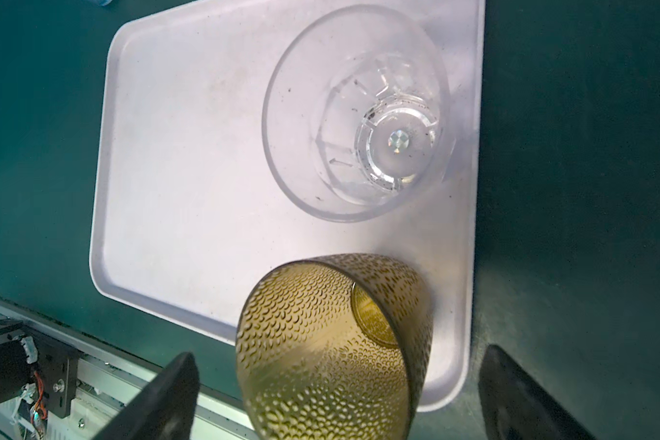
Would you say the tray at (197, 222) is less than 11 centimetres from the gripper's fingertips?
no
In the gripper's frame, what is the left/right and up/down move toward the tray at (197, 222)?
left by 11.9 centimetres, then down by 7.9 centimetres
